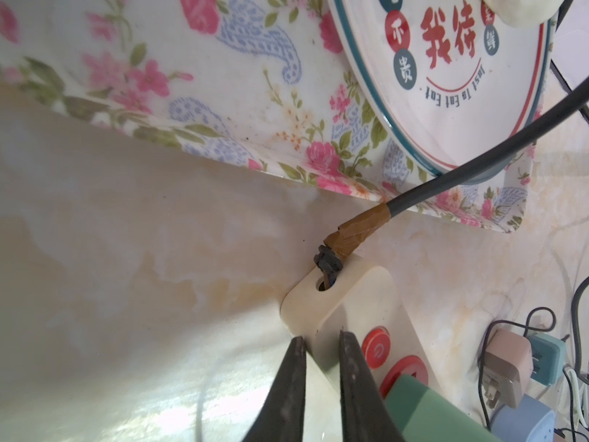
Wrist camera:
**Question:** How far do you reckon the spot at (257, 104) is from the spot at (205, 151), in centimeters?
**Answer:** 3.3 cm

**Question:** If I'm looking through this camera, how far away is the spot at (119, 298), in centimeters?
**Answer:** 8.8 cm

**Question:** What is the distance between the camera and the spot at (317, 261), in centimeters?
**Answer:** 11.3 cm

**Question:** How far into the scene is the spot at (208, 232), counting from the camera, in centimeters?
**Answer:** 9.8 cm

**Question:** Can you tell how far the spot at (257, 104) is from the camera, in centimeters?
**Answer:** 9.6 cm

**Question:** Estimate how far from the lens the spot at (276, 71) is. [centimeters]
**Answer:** 9.7 cm

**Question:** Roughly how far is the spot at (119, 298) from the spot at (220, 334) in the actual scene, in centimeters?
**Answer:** 3.8 cm

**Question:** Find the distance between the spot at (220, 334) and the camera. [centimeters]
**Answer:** 10.5 cm

